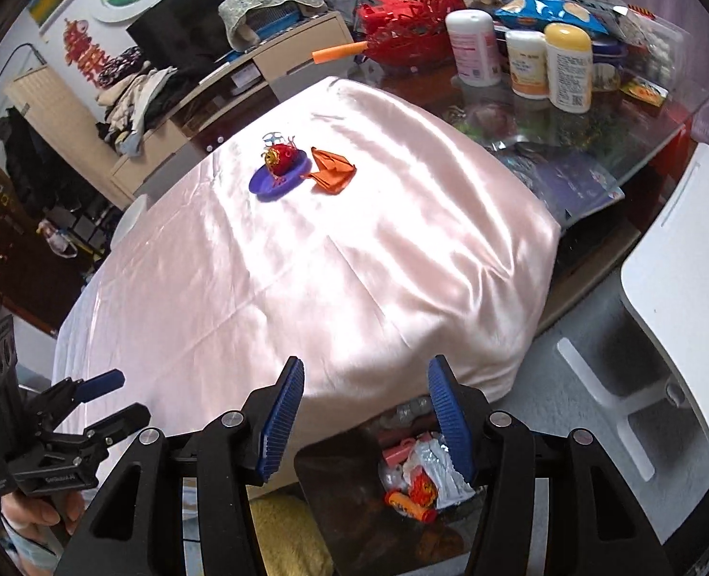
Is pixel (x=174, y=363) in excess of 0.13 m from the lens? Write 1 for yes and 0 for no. 1
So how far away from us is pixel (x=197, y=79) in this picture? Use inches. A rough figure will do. 43 in
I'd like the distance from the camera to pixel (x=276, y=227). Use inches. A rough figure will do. 11 in
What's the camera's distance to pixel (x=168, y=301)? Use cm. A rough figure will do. 30 cm
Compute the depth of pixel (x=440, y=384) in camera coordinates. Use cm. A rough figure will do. 10 cm
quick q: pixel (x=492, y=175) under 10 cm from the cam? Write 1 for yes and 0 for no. 0
